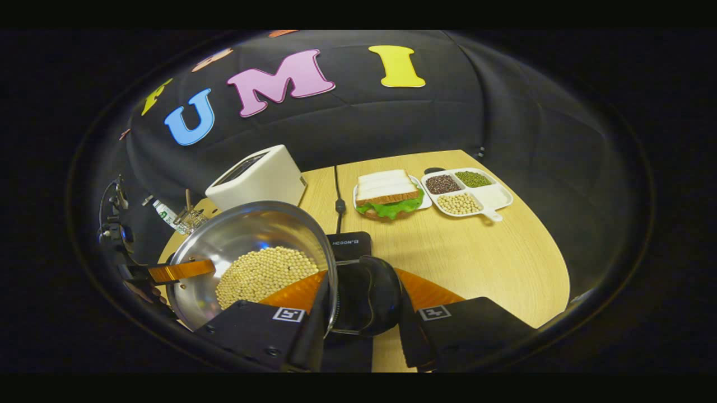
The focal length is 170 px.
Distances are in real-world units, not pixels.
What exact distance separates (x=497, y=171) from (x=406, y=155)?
0.49 meters

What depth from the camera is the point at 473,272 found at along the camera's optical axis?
0.543 ft

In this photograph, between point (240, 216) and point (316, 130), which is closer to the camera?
point (240, 216)

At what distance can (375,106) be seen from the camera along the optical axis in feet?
1.49

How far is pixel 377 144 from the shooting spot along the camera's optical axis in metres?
0.57

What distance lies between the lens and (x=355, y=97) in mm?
425

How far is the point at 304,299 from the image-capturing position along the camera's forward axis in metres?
0.09

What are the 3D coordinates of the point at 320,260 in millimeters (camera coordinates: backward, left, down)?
(-179, 42, 57)

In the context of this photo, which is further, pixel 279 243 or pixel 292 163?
pixel 292 163

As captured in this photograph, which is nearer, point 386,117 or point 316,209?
point 316,209

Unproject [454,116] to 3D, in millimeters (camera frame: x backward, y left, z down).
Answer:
(-458, -373, -441)

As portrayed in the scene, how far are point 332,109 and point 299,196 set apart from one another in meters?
0.37

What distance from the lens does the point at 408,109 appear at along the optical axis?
0.46m

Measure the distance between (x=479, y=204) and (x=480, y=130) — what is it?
58.0 centimetres

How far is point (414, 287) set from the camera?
0.10 meters

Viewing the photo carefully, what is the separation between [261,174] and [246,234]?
0.12 metres

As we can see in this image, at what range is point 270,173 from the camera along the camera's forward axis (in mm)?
288

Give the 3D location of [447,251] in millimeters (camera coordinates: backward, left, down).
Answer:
(-203, -121, 56)

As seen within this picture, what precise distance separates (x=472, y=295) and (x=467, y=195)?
0.20m

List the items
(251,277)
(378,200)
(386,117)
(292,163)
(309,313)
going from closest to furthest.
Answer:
(309,313), (251,277), (378,200), (292,163), (386,117)

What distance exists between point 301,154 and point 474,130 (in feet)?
2.44

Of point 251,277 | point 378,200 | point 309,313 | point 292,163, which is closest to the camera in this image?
point 309,313

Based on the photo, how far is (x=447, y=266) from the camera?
0.18m
